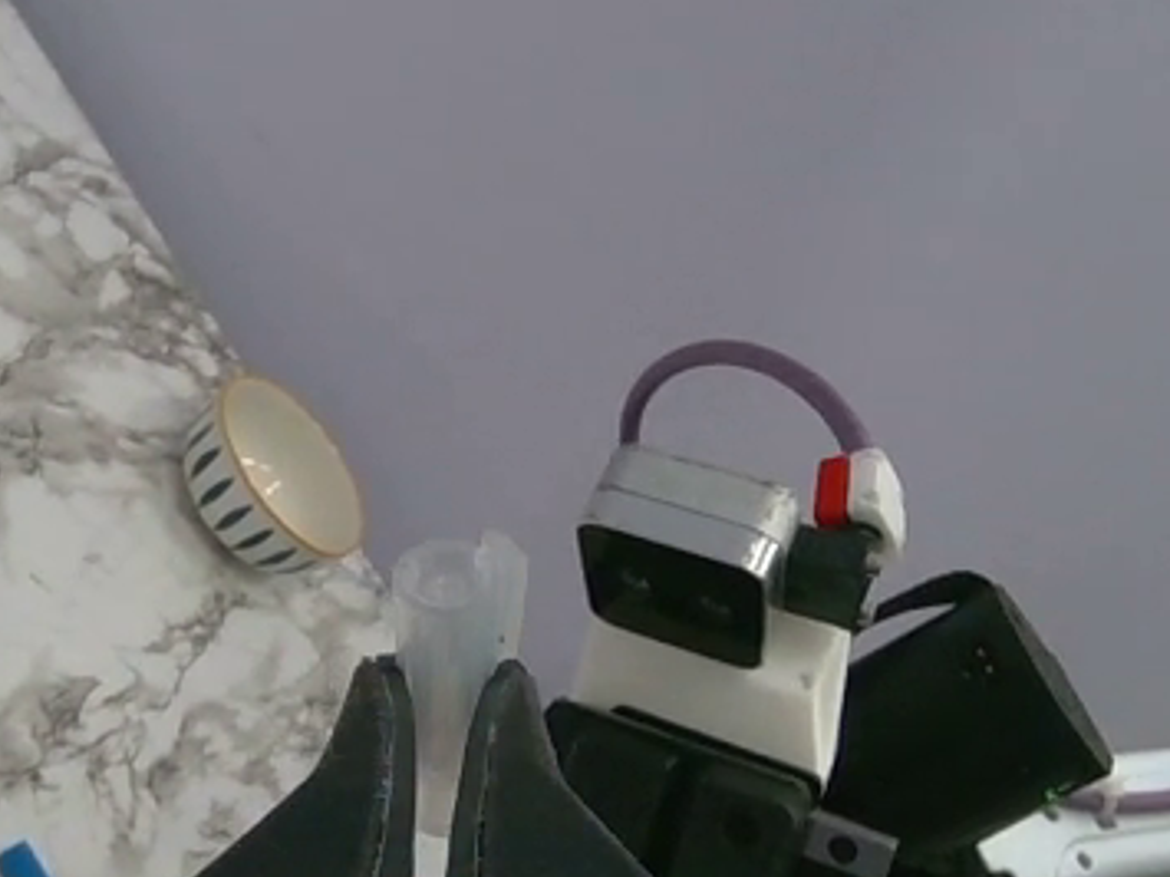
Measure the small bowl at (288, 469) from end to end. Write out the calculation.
Physical span: about 10.7 cm
Endpoints: (222, 387), (311, 564)
Apparent span = sqrt((311 - 222)^2 + (564 - 387)^2) = 198 px
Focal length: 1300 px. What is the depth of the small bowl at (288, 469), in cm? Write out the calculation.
Distance = focal length * physical span / apparent span = 1300 * 10.7 / 198 = 70.3 cm
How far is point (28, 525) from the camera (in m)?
0.573
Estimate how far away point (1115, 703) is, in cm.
81.3
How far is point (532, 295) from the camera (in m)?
0.833
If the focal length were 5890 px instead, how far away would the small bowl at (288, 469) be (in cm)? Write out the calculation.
Distance = focal length * physical span / apparent span = 5890 * 10.7 / 198 = 318.3 cm
